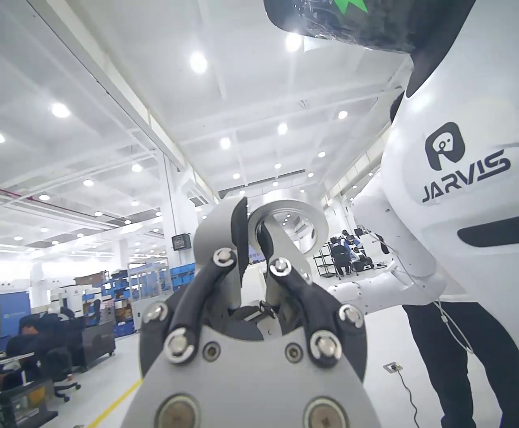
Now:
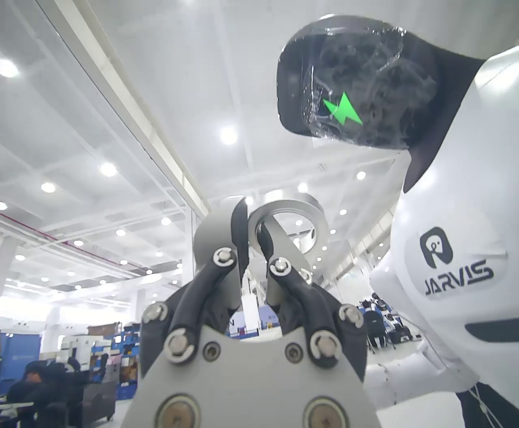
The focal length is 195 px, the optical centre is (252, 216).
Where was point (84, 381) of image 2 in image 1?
[81, 326]
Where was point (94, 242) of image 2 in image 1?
[61, 194]
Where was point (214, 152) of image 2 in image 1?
[183, 85]
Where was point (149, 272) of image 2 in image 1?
[127, 222]
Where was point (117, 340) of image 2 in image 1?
[107, 287]
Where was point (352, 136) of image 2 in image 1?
[354, 30]
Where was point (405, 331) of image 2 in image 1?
[368, 261]
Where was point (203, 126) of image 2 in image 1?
[166, 50]
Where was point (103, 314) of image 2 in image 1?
[87, 265]
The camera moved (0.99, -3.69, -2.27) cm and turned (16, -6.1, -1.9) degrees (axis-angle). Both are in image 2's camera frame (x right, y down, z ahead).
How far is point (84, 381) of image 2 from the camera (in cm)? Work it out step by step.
Match in image 1: (81, 326)
Lens distortion: too large to triangulate
Estimated depth ≈ 286.4 cm
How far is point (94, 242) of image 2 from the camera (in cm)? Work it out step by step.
Match in image 1: (61, 194)
Lens distortion: too large to triangulate
Estimated depth ≈ 1009.1 cm
